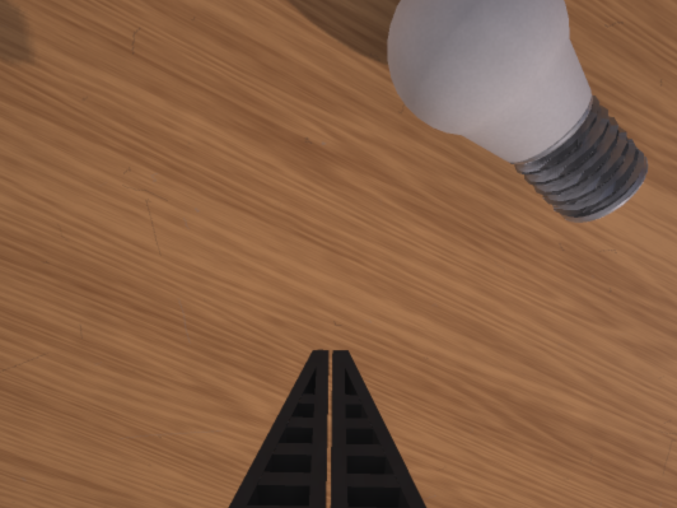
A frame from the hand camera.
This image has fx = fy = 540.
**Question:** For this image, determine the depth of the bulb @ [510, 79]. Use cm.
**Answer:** Close to 11.5 cm.

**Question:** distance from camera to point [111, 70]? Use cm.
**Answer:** Depth: 15.2 cm.

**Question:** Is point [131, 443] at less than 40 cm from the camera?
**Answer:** yes

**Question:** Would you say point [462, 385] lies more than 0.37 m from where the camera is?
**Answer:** no

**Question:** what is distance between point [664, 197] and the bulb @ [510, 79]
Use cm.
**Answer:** ~8.9 cm

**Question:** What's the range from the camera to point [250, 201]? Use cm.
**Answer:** Around 17.1 cm.

